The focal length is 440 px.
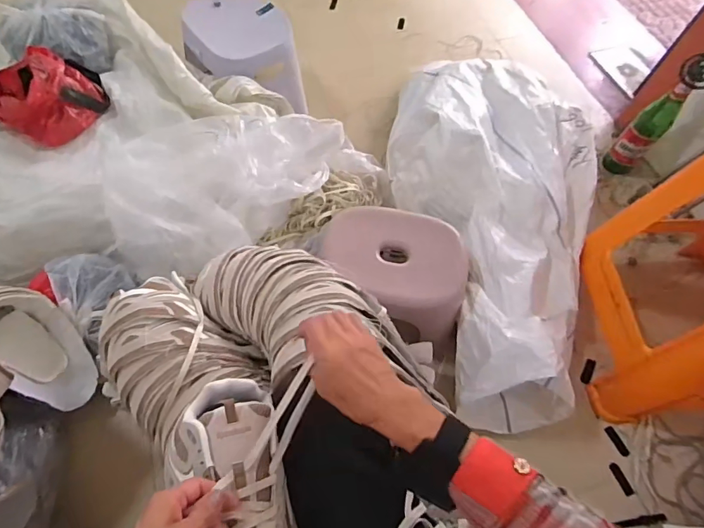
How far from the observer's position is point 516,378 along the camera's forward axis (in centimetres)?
74.7

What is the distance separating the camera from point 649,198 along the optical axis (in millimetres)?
834

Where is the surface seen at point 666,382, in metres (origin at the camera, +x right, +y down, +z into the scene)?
(0.542, 0.209, 0.820)

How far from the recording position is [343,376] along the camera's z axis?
0.406 metres

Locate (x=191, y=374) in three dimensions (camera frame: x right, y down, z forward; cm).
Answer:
(-21.9, 15.0, 57.6)

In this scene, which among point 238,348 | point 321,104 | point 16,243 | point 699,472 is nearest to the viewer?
point 238,348

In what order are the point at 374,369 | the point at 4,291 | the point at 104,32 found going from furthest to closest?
the point at 104,32 > the point at 4,291 > the point at 374,369

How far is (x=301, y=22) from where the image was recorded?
1.446 metres

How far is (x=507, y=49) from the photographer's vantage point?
4.850 ft

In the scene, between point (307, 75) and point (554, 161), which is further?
point (307, 75)

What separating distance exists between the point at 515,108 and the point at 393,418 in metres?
0.858

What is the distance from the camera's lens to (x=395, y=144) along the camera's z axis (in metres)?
1.131

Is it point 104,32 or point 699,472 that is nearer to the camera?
point 699,472

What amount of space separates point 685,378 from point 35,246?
1246 millimetres

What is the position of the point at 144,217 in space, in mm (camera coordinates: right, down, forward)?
(-377, -82, 771)

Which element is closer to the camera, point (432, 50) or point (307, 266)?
point (307, 266)

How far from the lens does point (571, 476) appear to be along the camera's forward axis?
2.972 feet

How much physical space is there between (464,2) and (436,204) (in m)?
0.947

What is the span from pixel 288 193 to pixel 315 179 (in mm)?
69

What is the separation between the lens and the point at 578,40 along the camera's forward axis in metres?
1.680

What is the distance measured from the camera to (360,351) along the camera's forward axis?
1.352 feet

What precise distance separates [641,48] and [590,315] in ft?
3.620

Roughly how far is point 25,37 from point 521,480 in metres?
1.291
